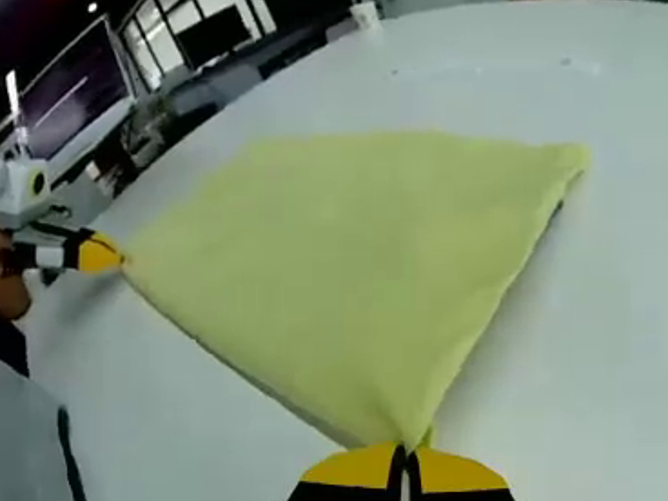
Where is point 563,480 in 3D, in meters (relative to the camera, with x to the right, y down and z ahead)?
(0.074, 0.077, 0.094)

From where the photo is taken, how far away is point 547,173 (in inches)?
7.86

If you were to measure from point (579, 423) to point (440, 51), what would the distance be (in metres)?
0.56

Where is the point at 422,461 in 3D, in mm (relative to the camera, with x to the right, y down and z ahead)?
(22, 56, 89)

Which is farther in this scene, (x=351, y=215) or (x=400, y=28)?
(x=400, y=28)

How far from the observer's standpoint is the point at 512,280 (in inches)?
6.20

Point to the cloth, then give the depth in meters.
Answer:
(354, 253), 0.212 meters

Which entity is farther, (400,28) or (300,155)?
(400,28)

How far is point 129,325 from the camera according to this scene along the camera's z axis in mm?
283

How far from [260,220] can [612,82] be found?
0.35 m

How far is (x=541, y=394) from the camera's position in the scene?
0.12 meters

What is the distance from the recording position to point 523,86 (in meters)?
0.32

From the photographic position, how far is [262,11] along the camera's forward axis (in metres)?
3.71

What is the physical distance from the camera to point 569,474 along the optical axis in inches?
3.70

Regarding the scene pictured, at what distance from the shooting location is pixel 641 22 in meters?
0.40

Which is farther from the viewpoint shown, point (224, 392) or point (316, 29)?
point (316, 29)

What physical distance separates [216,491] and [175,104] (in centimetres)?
309.5
